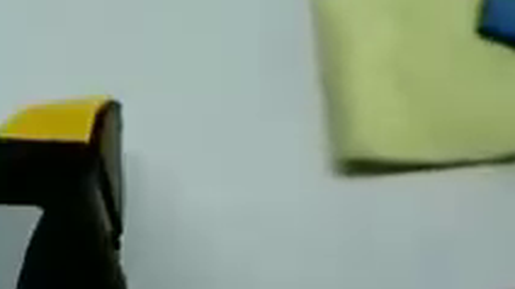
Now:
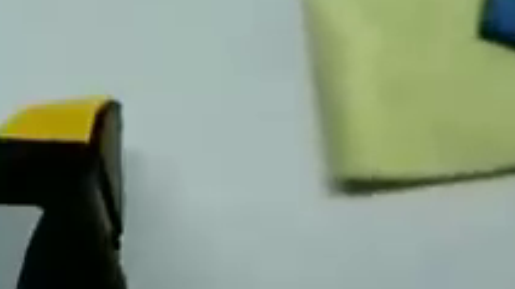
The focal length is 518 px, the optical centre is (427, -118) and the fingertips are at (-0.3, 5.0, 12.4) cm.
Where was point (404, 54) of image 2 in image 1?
[405, 50]
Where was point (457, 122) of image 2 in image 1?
[455, 114]
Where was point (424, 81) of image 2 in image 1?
[424, 75]
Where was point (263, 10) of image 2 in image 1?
[268, 11]
